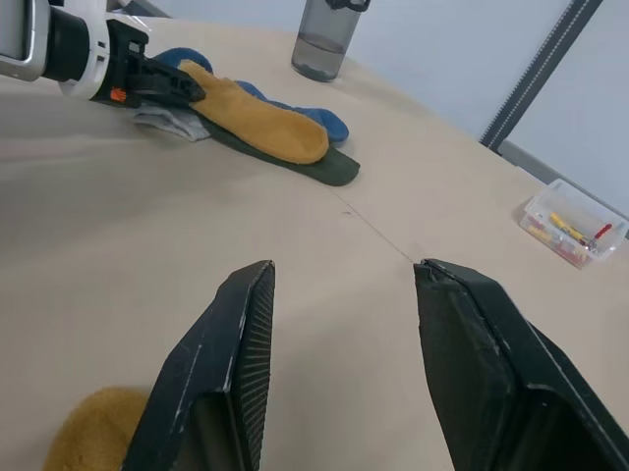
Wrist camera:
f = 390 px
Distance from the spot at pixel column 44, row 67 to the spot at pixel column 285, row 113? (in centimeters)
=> Roughly 22 cm.
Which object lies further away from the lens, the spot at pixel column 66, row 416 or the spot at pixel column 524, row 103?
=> The spot at pixel column 524, row 103.
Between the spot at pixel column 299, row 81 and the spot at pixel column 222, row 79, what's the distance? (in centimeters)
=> Roughly 19 cm.
